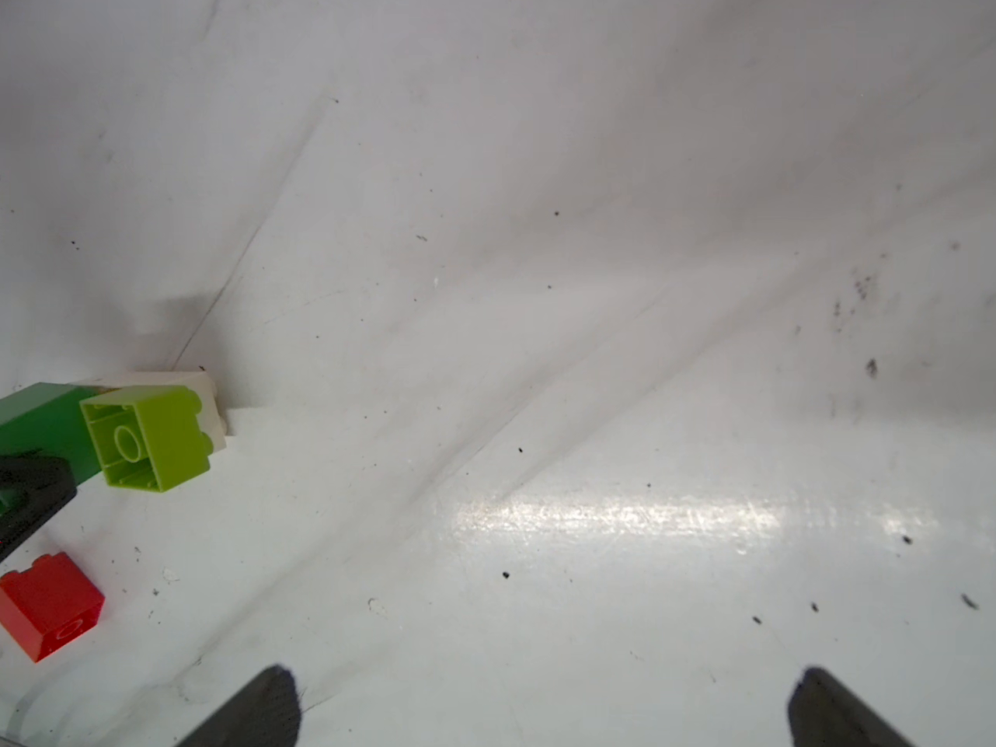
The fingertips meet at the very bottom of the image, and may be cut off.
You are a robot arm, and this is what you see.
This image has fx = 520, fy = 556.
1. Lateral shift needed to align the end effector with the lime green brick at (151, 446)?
left by 13.9 cm
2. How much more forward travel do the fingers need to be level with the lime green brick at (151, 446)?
9.5 cm
